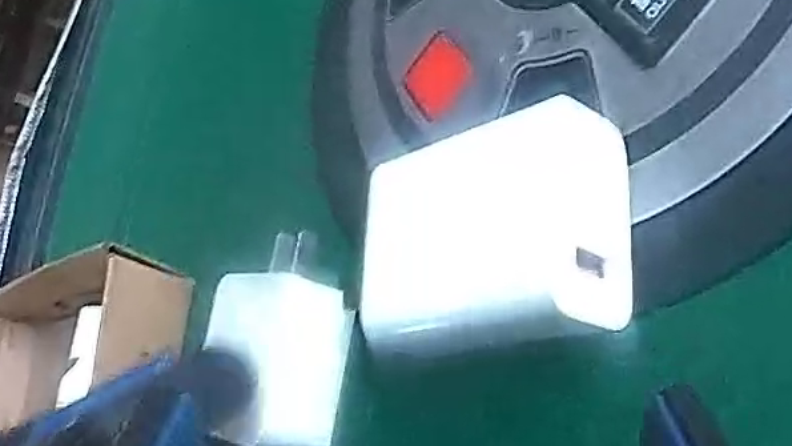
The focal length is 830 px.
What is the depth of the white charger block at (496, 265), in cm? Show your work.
Real size ≈ 4.4 cm
Edges: (477, 127), (508, 343)
Size in the image = √((508 - 477)² + (343 - 127)²) = 218 px
Depth = focal length × real size / size in the image = 830 × 4.4 / 218 = 16.8 cm
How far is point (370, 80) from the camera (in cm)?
25.3
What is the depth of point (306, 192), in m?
0.260
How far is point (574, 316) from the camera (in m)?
0.145
